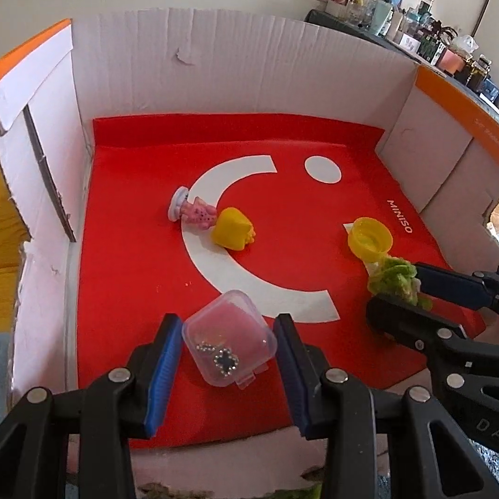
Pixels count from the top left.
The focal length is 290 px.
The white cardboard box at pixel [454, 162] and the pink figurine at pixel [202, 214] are 20.0 cm apart.
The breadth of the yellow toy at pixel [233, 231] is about 2.3 cm.
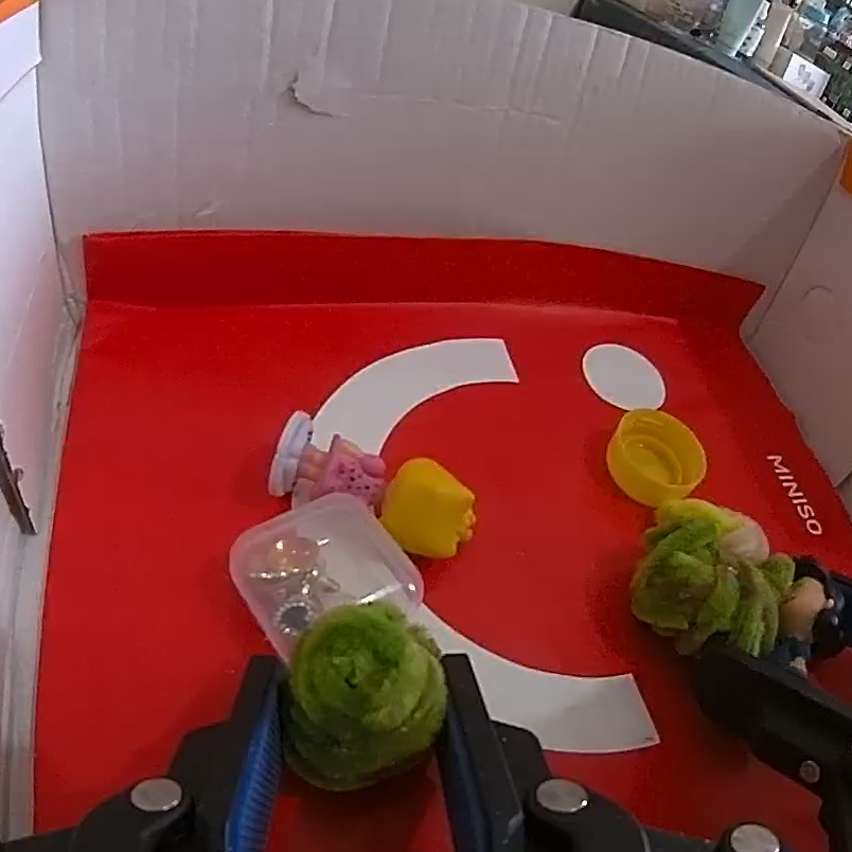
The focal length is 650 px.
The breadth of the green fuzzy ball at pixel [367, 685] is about 2.6 cm.
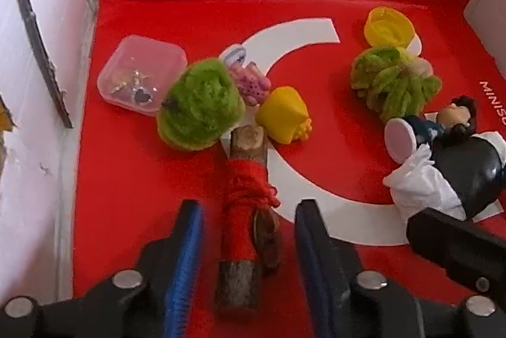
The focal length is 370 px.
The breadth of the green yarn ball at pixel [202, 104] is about 3.4 cm.
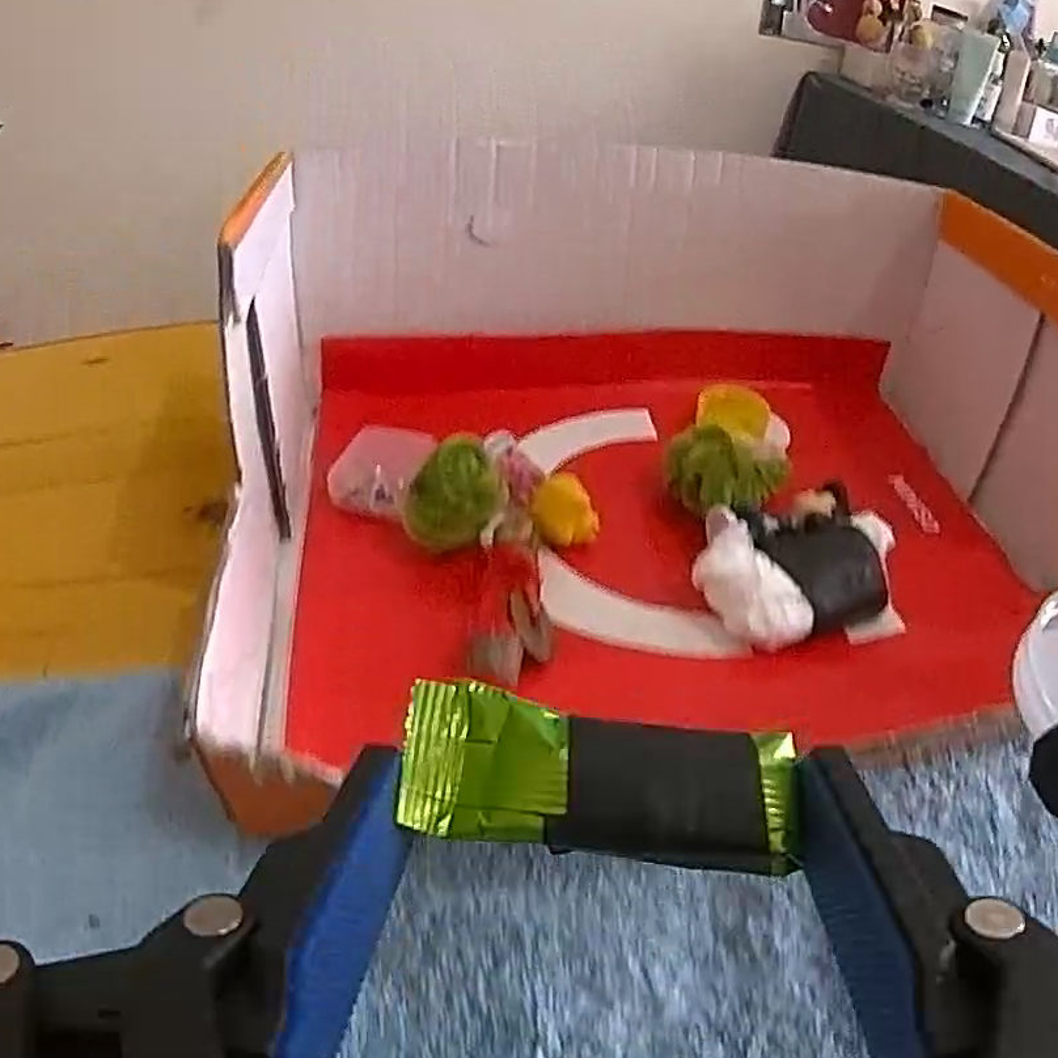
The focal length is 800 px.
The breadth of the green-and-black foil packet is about 2.0 cm.
